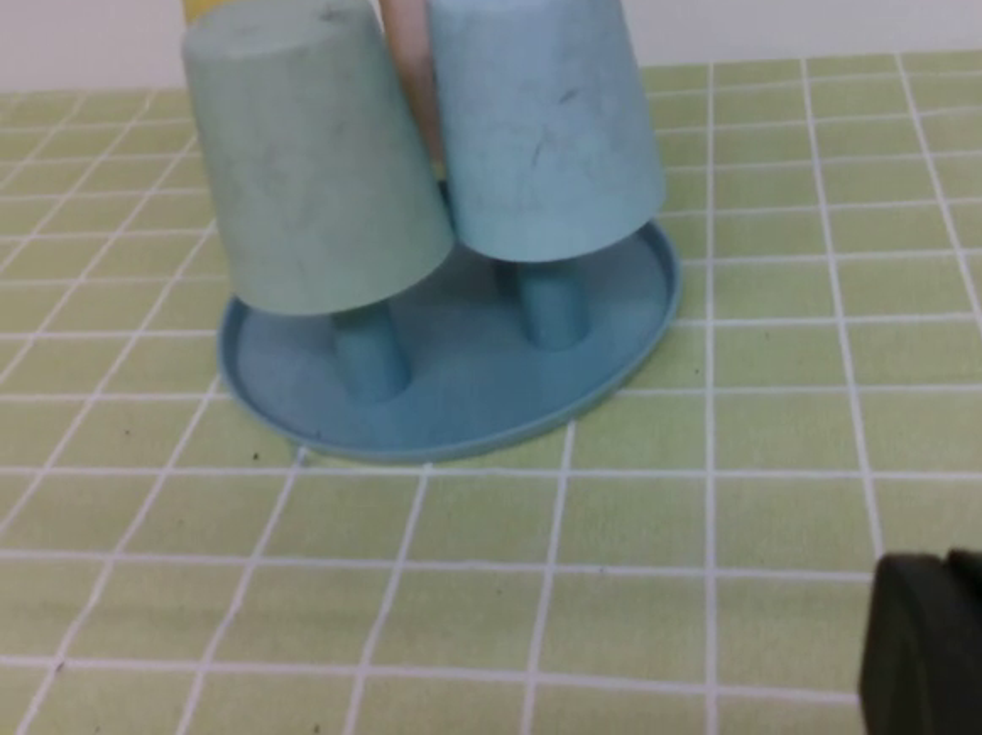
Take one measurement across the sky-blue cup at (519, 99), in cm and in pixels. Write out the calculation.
Actual size ≈ 6.5 cm
Edge pixels: (439, 113), (641, 80)
Apparent size = √((641 - 439)² + (113 - 80)²) = 205 px
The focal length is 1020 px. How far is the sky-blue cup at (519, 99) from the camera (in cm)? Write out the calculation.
Distance from the camera = focal length × actual size / apparent size = 1020 × 6.5 / 205 = 32.3 cm
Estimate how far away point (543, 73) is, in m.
0.303
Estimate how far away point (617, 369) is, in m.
0.387
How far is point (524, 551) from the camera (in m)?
0.338
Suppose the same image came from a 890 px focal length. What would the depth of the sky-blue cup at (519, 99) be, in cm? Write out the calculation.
Distance from the camera = focal length × actual size / apparent size = 890 × 6.5 / 205 = 28.2 cm
